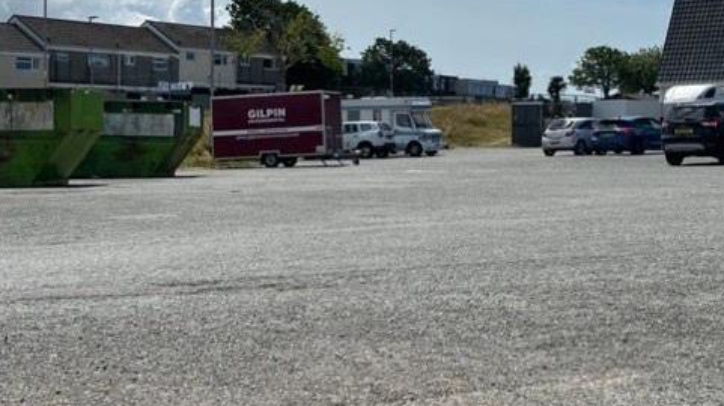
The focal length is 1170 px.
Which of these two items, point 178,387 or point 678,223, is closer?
point 178,387

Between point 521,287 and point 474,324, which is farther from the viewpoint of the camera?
point 521,287

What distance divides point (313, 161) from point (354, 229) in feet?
99.3

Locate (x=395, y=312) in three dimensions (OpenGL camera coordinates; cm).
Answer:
(22, -74, -797)

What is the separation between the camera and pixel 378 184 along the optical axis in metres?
24.0

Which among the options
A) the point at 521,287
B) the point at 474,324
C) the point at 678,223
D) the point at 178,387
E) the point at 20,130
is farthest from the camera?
the point at 20,130

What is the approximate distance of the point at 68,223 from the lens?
15.0m

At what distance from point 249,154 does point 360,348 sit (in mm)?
32713

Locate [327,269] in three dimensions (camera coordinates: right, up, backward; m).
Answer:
(-0.30, -0.57, -9.94)

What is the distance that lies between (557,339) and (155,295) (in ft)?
10.3

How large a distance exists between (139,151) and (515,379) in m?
24.2

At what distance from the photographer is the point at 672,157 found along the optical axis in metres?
33.0

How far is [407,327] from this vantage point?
294 inches

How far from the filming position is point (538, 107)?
60381 mm

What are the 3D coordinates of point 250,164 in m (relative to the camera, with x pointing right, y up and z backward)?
(-3.81, 1.31, -39.72)

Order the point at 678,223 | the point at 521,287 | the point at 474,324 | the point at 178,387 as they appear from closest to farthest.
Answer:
the point at 178,387 → the point at 474,324 → the point at 521,287 → the point at 678,223

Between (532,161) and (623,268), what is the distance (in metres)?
29.7

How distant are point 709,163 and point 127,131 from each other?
54.1 feet

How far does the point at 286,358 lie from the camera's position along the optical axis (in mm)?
6627

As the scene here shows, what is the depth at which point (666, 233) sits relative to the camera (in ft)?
41.1

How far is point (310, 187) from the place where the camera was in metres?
23.1

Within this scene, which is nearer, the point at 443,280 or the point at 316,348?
the point at 316,348

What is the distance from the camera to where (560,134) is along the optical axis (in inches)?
1866
